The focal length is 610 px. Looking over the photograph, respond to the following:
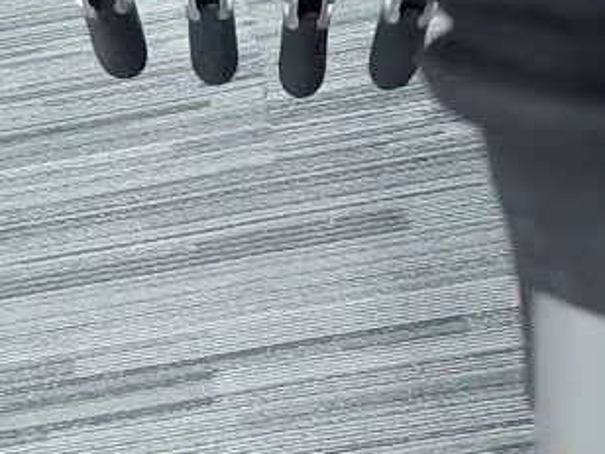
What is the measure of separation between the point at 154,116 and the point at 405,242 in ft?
1.012

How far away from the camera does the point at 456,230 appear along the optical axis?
0.597 meters

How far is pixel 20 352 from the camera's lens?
0.531 metres

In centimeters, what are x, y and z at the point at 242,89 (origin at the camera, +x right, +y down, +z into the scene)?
(-6.9, -15.7, 69.4)

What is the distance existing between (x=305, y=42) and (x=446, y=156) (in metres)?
0.492

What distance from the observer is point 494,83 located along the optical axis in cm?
6.5

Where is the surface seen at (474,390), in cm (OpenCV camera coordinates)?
(13.6, 13.1, 51.7)

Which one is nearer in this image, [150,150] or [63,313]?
[63,313]

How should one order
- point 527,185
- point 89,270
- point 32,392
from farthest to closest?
point 89,270 > point 32,392 > point 527,185

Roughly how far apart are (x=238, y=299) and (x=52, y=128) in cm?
30.8

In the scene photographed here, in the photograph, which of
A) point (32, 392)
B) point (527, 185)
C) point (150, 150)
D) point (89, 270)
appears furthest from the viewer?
point (150, 150)

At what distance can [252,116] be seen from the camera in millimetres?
672

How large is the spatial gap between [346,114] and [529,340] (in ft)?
1.992

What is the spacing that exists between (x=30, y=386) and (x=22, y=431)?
38 mm

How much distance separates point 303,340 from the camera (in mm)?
536

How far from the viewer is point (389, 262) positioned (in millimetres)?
577

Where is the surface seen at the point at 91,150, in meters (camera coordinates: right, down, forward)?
(-0.232, -0.084, 0.651)

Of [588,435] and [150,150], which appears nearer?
[588,435]

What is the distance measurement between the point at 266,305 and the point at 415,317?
0.130 m

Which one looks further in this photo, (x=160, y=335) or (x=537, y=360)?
(x=160, y=335)

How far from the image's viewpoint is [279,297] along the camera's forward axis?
1.830ft

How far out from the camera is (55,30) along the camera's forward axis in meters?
0.750

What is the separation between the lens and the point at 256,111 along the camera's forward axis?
0.678 metres
